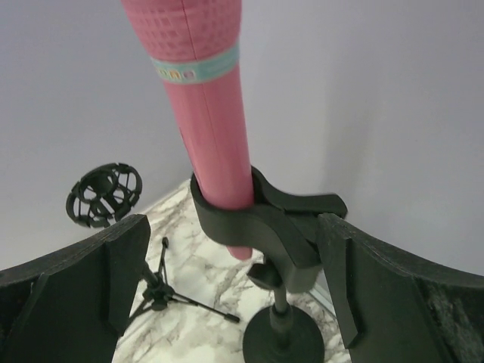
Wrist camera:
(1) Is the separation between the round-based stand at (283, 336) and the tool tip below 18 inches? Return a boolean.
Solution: true
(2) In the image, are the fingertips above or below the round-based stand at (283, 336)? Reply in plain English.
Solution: The fingertips appear above the round-based stand at (283, 336) in the image.
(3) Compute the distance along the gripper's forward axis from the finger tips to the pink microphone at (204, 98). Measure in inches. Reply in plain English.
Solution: 1.0 inches forward.
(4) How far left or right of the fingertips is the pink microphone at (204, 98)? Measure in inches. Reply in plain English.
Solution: Probably 0.4 inches to the left.
